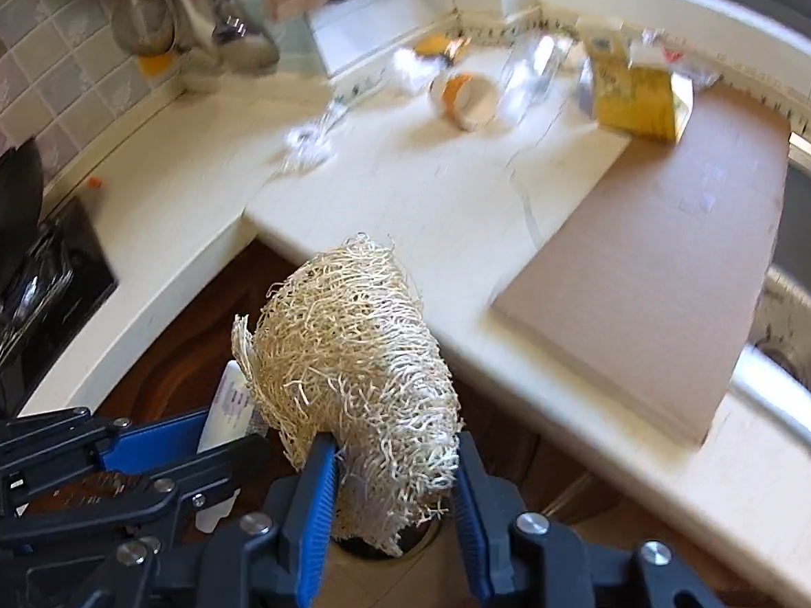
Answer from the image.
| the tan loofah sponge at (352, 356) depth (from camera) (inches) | 4.5 |
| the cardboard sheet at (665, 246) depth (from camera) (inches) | 10.3 |
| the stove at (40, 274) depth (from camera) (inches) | 18.2 |
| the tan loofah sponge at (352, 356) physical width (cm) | 5.5 |
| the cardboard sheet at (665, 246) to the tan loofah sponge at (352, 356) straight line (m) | 0.270 |
